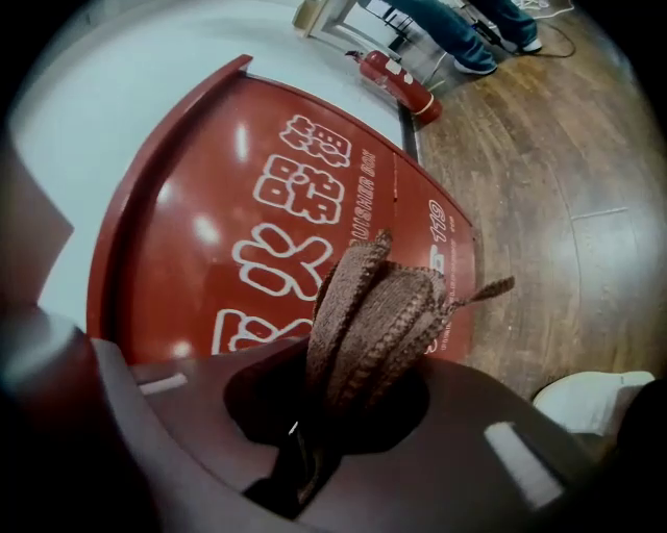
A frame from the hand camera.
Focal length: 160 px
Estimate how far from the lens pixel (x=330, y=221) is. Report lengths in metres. Depth: 0.121 m.
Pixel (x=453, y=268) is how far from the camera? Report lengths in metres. About 0.216 m from the camera.
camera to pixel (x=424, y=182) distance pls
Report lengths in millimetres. About 202 mm from the camera.
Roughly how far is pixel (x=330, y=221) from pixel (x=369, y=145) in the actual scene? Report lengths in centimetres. Just about 11.6 cm.
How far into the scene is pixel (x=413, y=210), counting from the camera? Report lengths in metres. I'd estimate 0.175 m.
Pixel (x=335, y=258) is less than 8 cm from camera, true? No.
